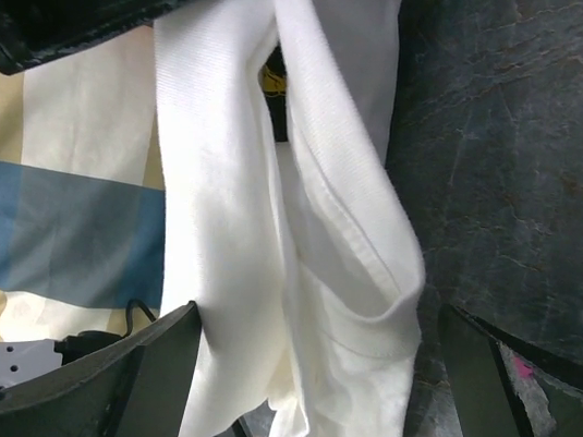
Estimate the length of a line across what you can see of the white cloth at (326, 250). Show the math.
True size ≈ 8.3 cm
Edge pixels: (165, 254), (417, 248)
Apparent size = √((417 - 165)² + (254 - 248)²) = 252 px
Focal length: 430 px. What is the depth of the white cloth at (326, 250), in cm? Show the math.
Depth = focal length · true size / apparent size = 430 · 8.3 / 252 = 14.2 cm
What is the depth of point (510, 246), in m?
0.153
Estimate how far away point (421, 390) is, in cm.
18.2
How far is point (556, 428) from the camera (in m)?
0.075
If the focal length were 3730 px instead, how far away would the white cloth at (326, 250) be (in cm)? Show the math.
Depth = focal length · true size / apparent size = 3730 · 8.3 / 252 = 122.9 cm
